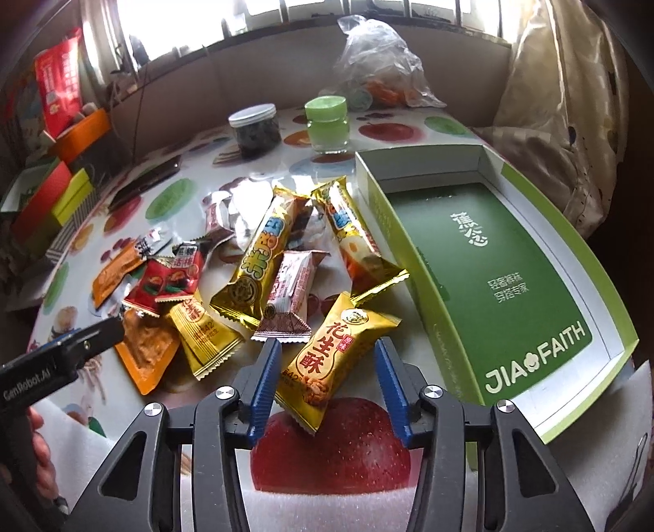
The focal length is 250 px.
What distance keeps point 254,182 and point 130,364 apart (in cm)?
22.4

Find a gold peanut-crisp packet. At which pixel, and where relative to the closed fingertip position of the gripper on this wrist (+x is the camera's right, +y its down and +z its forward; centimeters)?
(335,360), offset (0.4, 0.3, -1.3)

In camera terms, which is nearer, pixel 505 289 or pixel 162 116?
pixel 505 289

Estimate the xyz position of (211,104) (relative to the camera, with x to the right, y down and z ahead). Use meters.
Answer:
(-0.276, -0.421, 0.454)

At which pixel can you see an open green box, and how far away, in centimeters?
(491, 278), 14.8 centimeters

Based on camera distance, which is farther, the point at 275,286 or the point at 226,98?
the point at 226,98

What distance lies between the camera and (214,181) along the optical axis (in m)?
0.285

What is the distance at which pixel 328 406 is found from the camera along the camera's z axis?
0.121m

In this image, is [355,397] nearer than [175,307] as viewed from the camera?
Yes

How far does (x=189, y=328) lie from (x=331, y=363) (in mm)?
88

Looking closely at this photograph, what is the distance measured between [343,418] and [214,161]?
38.0 centimetres

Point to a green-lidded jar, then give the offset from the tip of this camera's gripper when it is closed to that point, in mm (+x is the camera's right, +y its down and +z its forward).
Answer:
(327, 123), offset (1, -222, 132)

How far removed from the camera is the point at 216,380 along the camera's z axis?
0.135 meters

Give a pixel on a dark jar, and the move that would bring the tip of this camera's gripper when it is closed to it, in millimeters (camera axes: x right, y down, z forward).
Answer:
[256,131], offset (-99, -241, 169)

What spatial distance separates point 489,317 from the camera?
0.434ft

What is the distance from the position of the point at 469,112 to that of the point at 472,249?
1.917 feet

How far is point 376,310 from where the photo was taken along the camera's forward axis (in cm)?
15.1

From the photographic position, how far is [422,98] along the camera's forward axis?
33.1 centimetres

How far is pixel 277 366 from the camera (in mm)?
106

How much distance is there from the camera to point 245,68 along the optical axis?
40.5 centimetres

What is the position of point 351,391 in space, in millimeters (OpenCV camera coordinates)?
(14, 60, 124)

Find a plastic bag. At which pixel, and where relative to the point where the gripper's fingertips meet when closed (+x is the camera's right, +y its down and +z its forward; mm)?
[376, 66], offset (88, -409, 189)
